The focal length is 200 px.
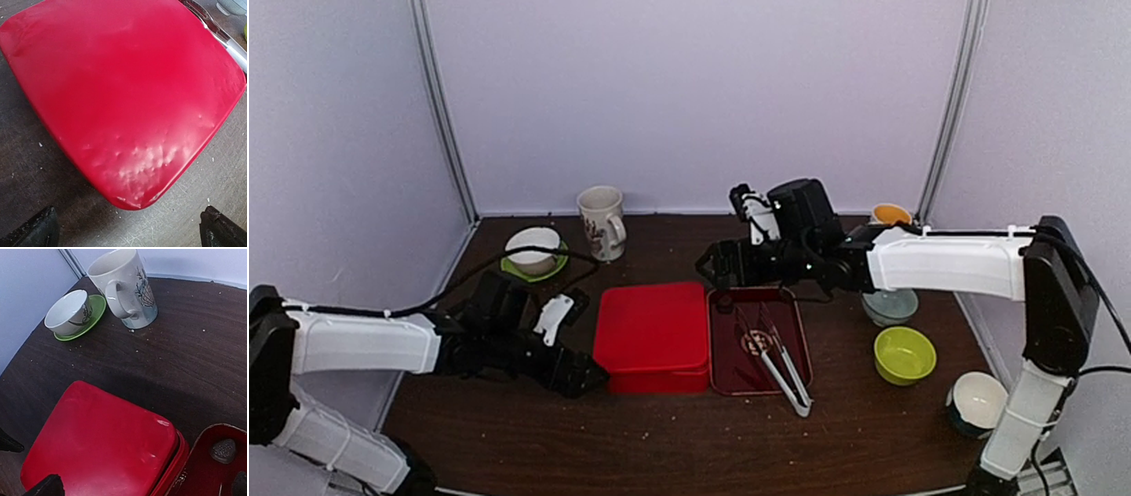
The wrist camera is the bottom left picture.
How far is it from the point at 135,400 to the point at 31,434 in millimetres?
227

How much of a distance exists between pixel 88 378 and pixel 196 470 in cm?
24.7

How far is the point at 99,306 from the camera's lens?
464mm

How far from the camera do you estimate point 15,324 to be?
59.6cm

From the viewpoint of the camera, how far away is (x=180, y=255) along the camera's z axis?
15.76 inches

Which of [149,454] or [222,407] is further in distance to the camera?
[222,407]

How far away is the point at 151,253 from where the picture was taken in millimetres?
446

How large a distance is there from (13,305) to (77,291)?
0.907 feet

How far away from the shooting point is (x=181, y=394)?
0.284 meters

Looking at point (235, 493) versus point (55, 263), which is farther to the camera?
point (55, 263)

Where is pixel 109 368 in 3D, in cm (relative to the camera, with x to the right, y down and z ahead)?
(-2.5, -0.8, 36.9)

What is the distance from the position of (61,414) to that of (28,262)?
0.552 meters

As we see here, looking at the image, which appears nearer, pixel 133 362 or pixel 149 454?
pixel 149 454

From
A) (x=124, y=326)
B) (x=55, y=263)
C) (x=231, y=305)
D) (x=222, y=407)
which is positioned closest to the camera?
(x=222, y=407)

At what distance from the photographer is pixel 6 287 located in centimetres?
53.3

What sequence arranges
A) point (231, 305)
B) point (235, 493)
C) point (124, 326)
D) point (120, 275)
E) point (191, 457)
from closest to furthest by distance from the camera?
point (235, 493) < point (191, 457) < point (120, 275) < point (231, 305) < point (124, 326)

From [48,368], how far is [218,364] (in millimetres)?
359

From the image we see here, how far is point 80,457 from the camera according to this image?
21.7cm

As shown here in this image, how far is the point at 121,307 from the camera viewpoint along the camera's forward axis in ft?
0.934

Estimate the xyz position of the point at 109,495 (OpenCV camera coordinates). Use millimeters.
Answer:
(-16, 122, 178)

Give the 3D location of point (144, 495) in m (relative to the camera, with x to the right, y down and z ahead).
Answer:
(0.017, 0.113, 0.165)

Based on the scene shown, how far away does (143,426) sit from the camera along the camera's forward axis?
202 mm

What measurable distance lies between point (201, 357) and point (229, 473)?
0.586 ft
